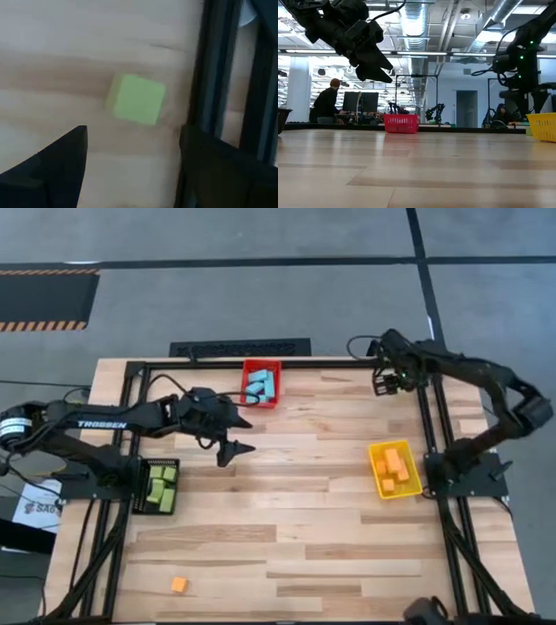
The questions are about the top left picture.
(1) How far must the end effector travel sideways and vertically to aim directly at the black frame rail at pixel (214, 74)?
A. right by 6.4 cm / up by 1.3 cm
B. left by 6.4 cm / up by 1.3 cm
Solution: A
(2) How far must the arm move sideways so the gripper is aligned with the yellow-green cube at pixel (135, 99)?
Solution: Right by 0.4 cm
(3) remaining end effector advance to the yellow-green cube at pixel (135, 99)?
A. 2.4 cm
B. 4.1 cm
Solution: B
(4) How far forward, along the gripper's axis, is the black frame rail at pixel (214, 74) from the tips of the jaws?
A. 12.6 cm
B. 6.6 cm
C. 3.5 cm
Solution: B
